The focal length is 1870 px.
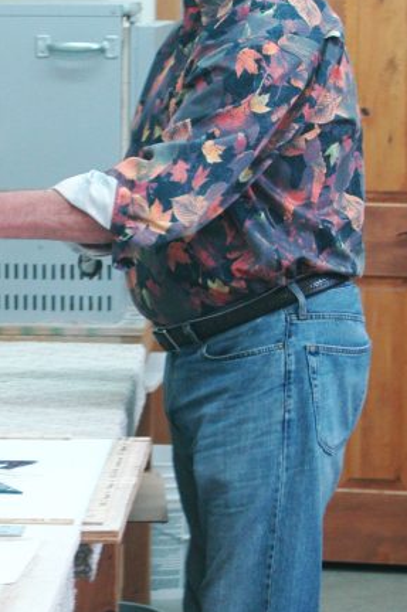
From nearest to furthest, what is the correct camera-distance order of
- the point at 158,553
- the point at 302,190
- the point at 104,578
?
the point at 302,190, the point at 104,578, the point at 158,553

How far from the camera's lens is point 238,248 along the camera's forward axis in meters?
2.72

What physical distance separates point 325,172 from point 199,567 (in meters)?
0.72

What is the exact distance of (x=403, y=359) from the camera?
535 centimetres

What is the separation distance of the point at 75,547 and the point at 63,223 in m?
0.62

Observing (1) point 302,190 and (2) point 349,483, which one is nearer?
(1) point 302,190

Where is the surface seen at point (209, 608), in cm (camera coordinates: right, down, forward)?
(1, 46, 282)

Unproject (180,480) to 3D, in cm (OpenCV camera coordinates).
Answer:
(-4, 28, 304)

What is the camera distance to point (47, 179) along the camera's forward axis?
3629mm

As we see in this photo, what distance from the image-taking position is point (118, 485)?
100 inches

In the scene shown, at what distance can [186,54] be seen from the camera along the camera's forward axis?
284 cm

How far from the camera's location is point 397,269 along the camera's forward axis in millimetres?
5310

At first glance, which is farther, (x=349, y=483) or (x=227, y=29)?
(x=349, y=483)

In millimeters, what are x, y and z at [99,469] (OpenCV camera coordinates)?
(-146, 232, 2636)

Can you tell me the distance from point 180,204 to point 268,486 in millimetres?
455

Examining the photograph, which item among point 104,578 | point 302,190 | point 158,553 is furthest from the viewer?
point 158,553

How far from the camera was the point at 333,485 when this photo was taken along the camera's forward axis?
2871 mm

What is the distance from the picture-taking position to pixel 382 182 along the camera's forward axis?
5284 millimetres

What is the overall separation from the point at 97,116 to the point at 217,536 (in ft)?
3.57

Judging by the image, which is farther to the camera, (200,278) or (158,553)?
(158,553)

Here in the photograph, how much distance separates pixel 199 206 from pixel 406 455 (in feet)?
9.58

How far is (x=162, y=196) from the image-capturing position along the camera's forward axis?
260 cm

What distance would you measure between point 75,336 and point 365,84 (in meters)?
1.87
